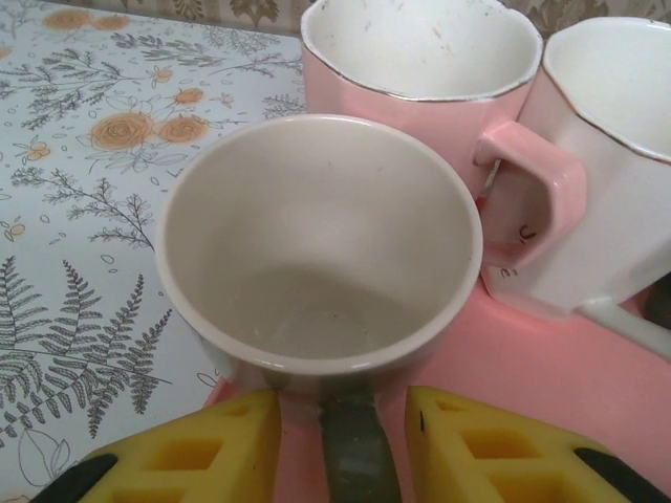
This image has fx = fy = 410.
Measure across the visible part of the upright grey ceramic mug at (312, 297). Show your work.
Actual size: about 6.6 cm
Endpoints: (157, 243), (434, 340)
Apparent size = sqrt((434 - 157)^2 + (340 - 243)^2) = 293 px
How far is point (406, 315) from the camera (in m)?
0.138
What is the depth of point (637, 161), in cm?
11.0
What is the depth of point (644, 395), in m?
0.180
